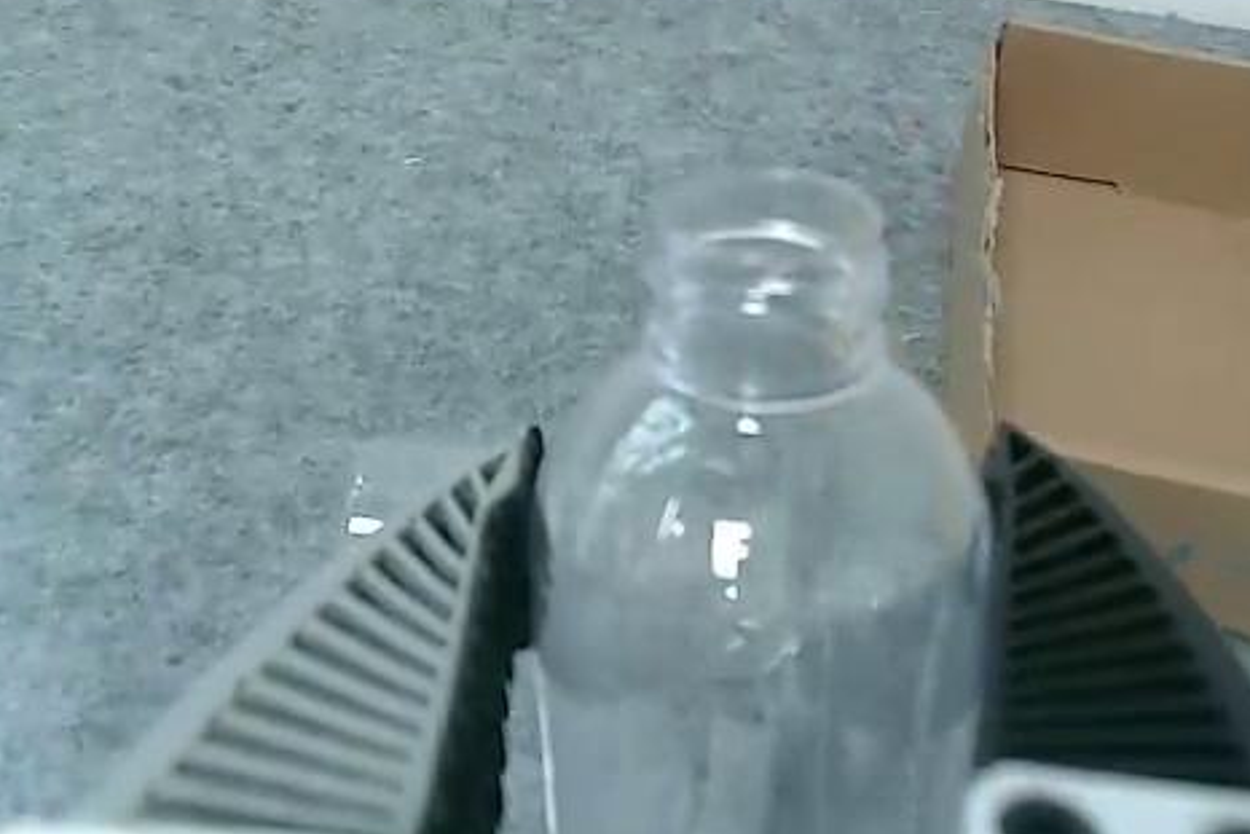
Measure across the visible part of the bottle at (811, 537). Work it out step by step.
Physical span ≈ 4.2 cm
Endpoints: (537, 537), (988, 537)
Span in the image = 988 - 537 = 451 px
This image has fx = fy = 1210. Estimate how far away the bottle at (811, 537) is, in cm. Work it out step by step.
Distance = focal length · physical span / span in the image = 1210 · 4.2 / 451 = 11.3 cm
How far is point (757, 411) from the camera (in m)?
0.109
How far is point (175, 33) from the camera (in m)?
0.421
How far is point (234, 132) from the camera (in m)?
0.389
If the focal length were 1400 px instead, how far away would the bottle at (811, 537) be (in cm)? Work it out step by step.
Distance = focal length · physical span / span in the image = 1400 · 4.2 / 451 = 13.0 cm
